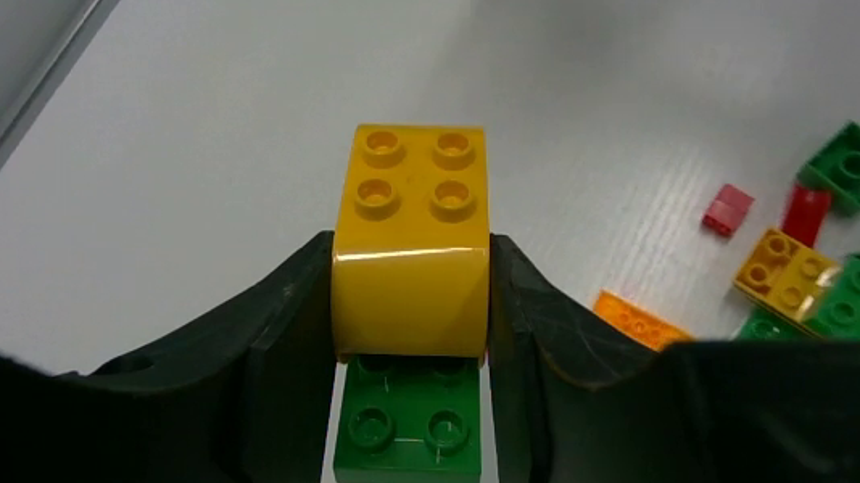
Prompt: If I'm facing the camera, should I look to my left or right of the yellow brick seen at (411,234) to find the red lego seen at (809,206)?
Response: left

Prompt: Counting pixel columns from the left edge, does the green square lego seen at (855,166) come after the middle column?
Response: yes

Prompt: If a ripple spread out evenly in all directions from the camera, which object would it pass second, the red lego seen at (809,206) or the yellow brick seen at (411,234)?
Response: the red lego

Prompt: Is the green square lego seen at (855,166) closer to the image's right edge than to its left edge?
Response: yes

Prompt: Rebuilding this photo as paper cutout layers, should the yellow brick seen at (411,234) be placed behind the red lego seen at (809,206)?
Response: no

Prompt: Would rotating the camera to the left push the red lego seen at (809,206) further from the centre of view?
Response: yes

